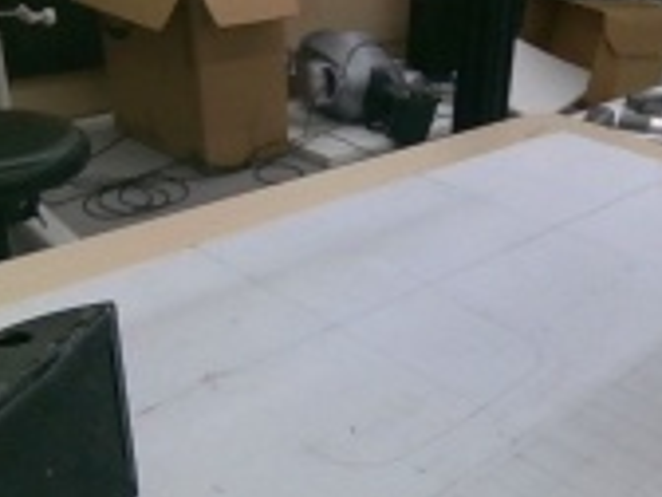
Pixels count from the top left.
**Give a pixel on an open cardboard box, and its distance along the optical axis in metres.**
(x=202, y=41), 2.3 metres

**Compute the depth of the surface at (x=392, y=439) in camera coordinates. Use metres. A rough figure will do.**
0.4

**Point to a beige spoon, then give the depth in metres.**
not in frame

